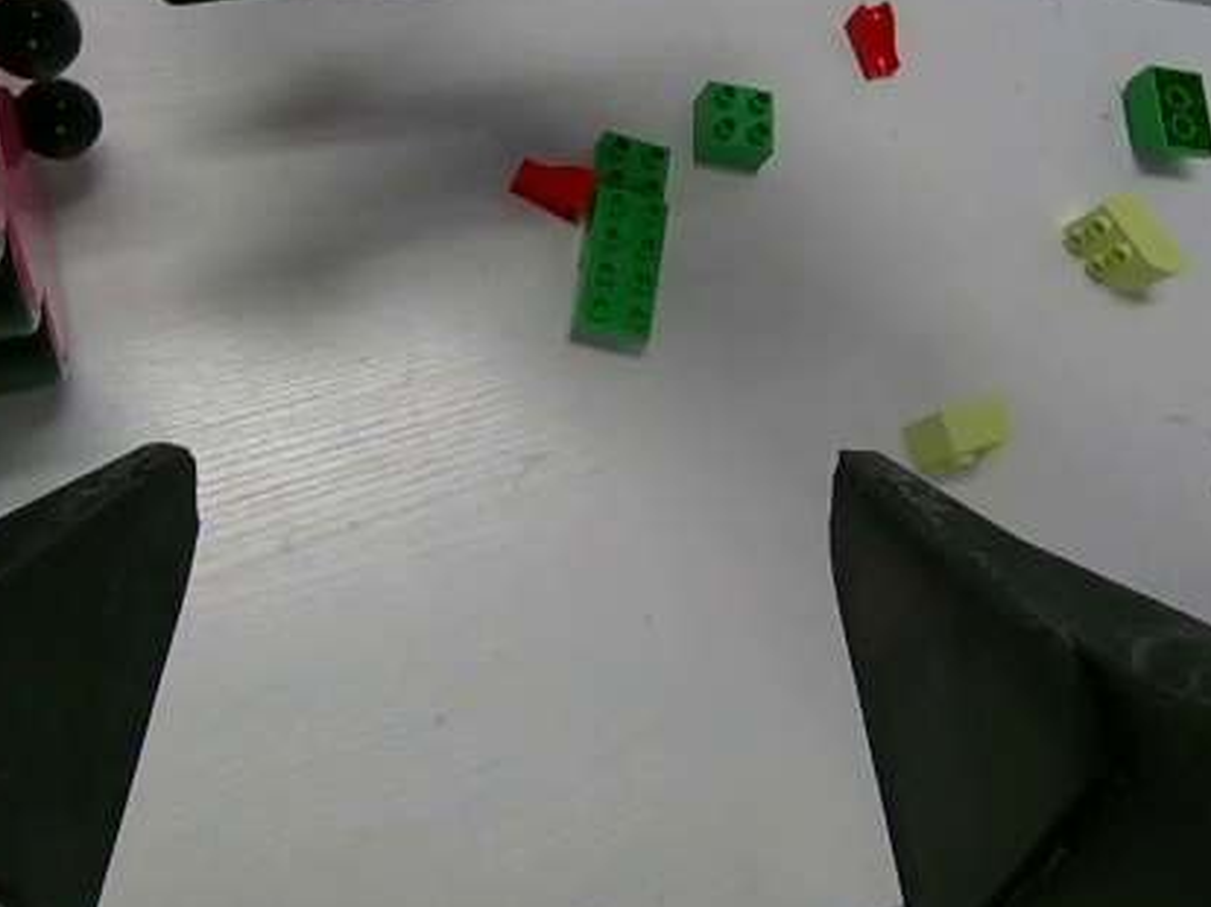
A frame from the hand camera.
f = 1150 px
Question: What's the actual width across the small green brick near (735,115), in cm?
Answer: A grasp on the small green brick near (735,115) requires a jaw opening of about 3.6 centimetres.

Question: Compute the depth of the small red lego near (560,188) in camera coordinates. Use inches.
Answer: The small red lego near (560,188) lies at roughly 19.3 inches from the camera.

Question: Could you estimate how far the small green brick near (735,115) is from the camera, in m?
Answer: The small green brick near (735,115) appears at a camera distance of 0.516 metres.

